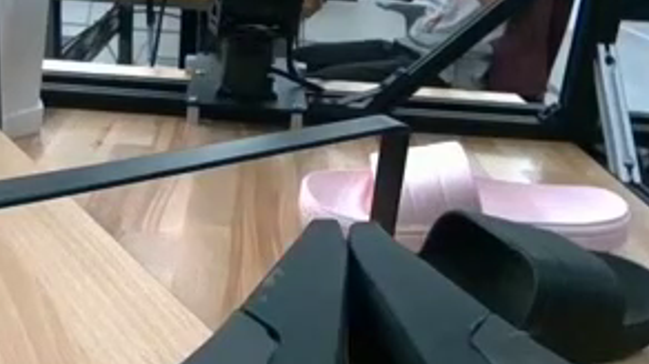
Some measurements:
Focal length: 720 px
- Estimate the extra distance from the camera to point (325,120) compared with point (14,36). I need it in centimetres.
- 16.4cm
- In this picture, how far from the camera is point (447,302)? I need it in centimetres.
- 7.9cm
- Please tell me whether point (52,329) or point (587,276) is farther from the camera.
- Point (587,276)
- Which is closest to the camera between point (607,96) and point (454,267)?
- Point (454,267)
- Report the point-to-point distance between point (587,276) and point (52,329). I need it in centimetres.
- 28.5cm
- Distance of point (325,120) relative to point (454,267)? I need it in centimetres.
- 35.0cm
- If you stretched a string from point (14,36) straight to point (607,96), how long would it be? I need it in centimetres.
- 58.8cm
